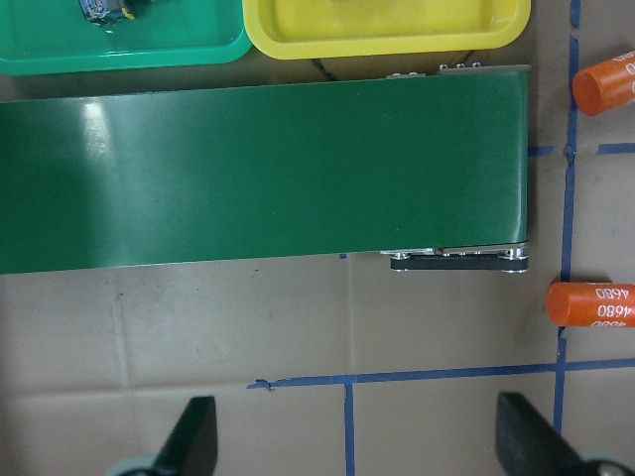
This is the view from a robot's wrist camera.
Determine if the orange cylinder at (x=602, y=86) is positioned left of the end effector. Answer: Nope.
Please tell me if, in the camera image, the end effector must shift up or down to be aimed at the orange cylinder at (x=602, y=86). Answer: Up.
Tell me the distance from the viewpoint to the orange cylinder at (x=602, y=86). Answer: 43.0 centimeters.
